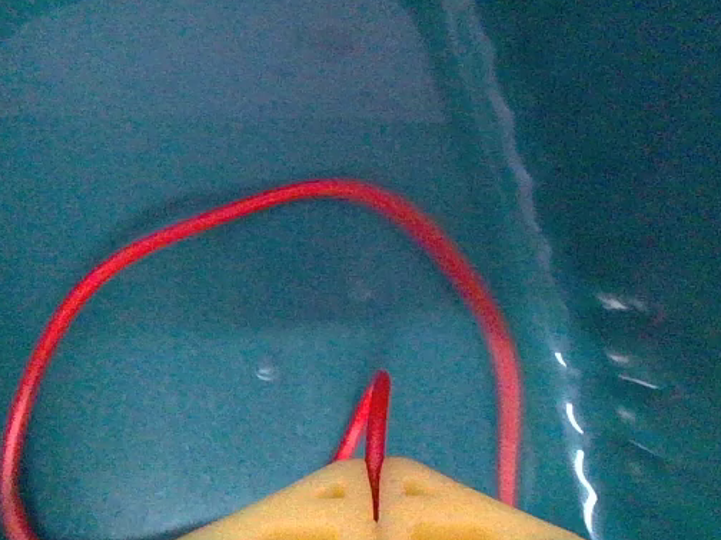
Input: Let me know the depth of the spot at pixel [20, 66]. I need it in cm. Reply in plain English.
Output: From the lens, the spot at pixel [20, 66] is about 11.1cm away.
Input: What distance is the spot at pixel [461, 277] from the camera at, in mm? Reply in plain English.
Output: Seen from the camera, the spot at pixel [461, 277] lies at a depth of 127mm.
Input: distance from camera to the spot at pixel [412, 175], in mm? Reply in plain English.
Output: The range from the camera to the spot at pixel [412, 175] is 124mm.
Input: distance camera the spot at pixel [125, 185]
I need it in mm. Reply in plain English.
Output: The z-distance from the camera to the spot at pixel [125, 185] is 116mm.
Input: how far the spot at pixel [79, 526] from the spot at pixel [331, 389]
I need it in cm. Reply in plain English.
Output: The spot at pixel [331, 389] lies at a distance from the spot at pixel [79, 526] of about 6.2cm.
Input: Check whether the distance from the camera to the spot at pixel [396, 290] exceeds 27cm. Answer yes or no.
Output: no
